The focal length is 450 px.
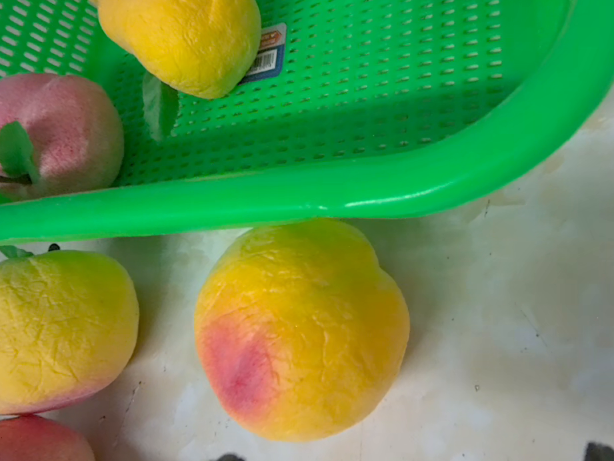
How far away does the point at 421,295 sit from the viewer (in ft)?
0.642

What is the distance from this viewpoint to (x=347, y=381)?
0.151 metres

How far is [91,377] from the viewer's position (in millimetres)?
246

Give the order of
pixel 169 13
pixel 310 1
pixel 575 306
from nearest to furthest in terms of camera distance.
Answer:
pixel 575 306, pixel 169 13, pixel 310 1

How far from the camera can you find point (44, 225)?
0.184 m

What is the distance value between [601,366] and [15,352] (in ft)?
0.803

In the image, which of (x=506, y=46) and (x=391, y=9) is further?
(x=391, y=9)

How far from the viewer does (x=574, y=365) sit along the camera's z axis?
0.501 ft

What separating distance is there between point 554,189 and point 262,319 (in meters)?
0.126

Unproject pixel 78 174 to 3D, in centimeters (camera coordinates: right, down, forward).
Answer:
(-12.3, -3.0, 29.0)

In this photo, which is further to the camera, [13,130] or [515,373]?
[13,130]

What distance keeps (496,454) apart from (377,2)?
0.740 ft

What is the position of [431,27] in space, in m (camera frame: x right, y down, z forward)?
(0.066, -0.101, 0.229)

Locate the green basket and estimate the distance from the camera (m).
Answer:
(204,215), 0.144 m

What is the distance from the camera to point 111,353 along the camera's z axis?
25.2 cm

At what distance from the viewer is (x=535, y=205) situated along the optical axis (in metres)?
0.175

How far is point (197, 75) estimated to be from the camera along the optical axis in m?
0.255

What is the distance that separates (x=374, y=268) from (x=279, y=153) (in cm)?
11.3
